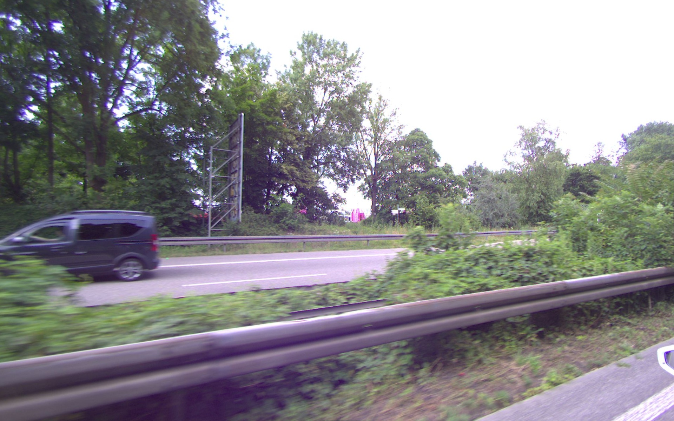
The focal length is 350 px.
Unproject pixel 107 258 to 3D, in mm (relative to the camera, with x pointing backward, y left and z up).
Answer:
(-8854, 5945, -1125)

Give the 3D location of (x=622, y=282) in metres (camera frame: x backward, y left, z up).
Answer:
(-4.97, -4.07, -0.96)

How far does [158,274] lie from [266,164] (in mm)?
15360

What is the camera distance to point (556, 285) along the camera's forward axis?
4037 mm

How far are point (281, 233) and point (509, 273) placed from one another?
16.6 metres

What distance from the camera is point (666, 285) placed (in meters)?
6.96

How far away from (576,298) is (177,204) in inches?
734

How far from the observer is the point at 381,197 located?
46.6 metres

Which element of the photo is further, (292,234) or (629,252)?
(292,234)

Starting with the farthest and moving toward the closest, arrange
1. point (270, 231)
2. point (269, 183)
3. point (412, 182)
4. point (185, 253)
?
point (412, 182), point (269, 183), point (270, 231), point (185, 253)

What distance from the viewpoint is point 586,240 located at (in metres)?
6.11

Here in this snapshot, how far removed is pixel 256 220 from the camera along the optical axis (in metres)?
20.3

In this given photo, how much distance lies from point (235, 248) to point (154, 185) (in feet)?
16.6

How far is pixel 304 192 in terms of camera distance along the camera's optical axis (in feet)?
89.3

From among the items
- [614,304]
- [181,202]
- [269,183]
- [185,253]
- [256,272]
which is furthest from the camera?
[269,183]

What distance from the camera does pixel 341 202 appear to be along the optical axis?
3073 centimetres

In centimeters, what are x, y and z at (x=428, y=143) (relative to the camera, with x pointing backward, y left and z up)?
(-4476, -1144, 862)

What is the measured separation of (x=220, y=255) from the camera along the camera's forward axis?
1430cm

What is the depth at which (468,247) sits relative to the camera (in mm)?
4723

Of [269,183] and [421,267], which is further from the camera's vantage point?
[269,183]

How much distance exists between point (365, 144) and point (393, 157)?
5921 mm

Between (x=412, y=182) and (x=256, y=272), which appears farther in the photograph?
(x=412, y=182)

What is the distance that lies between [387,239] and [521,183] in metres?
22.8
